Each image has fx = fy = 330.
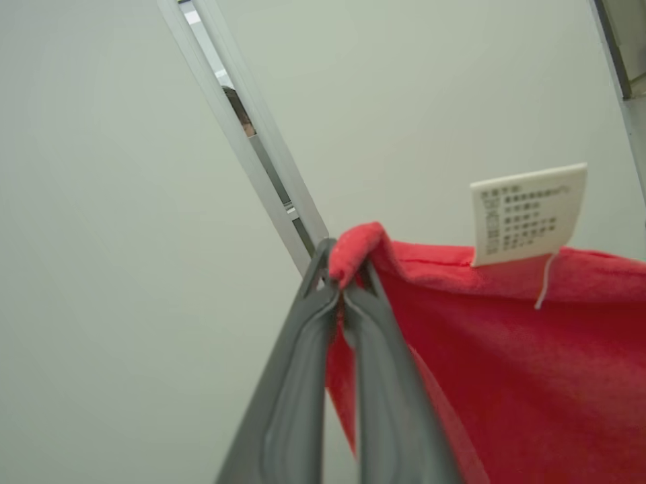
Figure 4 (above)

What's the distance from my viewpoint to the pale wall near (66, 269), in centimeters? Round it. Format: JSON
{"value_cm": 47}
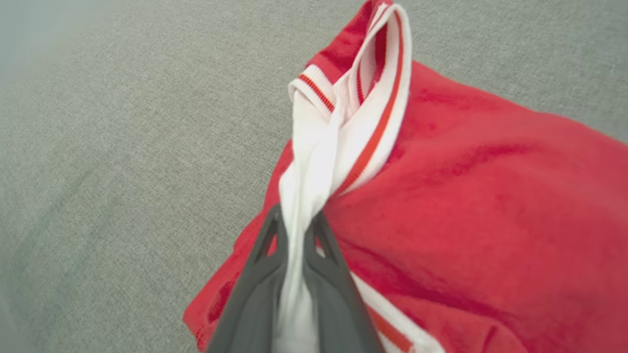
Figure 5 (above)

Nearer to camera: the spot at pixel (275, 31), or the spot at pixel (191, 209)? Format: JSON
{"value": "spot at pixel (191, 209)"}
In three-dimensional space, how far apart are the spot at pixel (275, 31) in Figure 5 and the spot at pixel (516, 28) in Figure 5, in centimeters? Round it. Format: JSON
{"value_cm": 17}
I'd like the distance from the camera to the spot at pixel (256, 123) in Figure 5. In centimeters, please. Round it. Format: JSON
{"value_cm": 21}
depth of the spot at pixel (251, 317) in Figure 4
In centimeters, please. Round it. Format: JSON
{"value_cm": 57}
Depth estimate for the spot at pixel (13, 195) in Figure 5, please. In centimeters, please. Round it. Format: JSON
{"value_cm": 25}
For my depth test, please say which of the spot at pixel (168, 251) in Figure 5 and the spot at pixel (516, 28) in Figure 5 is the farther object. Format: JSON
{"value": "spot at pixel (516, 28) in Figure 5"}
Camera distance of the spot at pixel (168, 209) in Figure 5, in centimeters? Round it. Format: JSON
{"value_cm": 19}
